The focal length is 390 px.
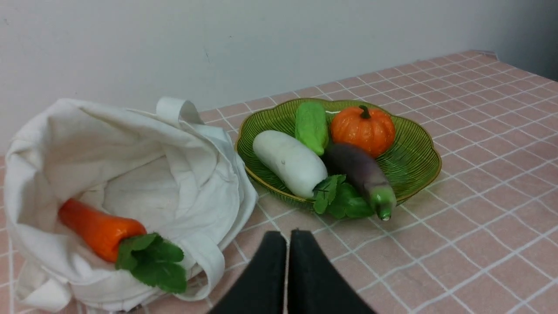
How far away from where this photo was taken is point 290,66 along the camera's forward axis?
25.35 inches

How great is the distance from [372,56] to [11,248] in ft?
2.00

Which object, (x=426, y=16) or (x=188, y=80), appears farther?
(x=426, y=16)

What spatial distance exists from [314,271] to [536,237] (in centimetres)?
41.9

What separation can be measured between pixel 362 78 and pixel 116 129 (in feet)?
1.62

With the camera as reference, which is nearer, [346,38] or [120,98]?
[120,98]

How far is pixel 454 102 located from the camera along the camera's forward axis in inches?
27.13

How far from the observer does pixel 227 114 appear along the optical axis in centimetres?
60.8

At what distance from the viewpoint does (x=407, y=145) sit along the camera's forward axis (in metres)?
0.49

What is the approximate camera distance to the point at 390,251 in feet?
1.27

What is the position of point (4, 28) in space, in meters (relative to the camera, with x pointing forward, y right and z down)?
(0.431, -0.303, -0.147)

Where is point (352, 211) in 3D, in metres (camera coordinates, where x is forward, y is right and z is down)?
(0.380, 0.069, 0.048)

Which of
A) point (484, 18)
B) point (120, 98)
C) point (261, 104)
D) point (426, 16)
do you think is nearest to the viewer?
point (120, 98)

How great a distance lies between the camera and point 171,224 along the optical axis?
39.3 centimetres

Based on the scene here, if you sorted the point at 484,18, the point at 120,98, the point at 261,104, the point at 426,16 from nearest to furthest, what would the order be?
the point at 120,98, the point at 261,104, the point at 426,16, the point at 484,18

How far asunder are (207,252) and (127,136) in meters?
0.15

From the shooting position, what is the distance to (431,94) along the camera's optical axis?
2.341 feet

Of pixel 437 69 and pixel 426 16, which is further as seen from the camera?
pixel 437 69

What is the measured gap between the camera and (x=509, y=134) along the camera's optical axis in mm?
601

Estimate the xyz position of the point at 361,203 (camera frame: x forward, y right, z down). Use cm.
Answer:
(37.9, 7.8, 4.0)

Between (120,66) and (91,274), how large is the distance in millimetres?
320

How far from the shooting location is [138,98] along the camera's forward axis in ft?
1.81

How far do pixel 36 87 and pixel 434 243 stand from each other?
19.34 inches
